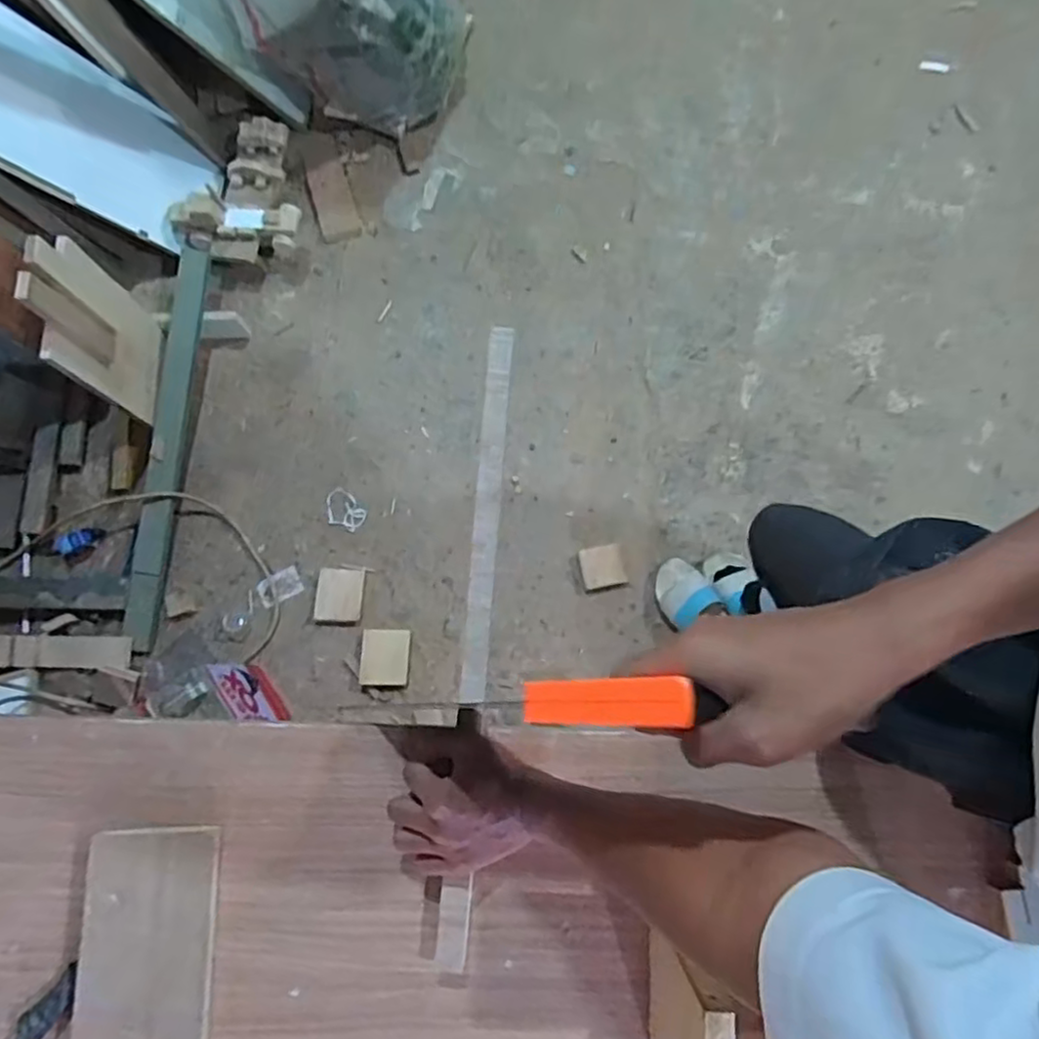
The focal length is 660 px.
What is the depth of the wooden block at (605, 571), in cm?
135.9
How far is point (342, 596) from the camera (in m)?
1.343
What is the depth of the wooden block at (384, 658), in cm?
131.4
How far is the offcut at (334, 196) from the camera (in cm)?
150.0
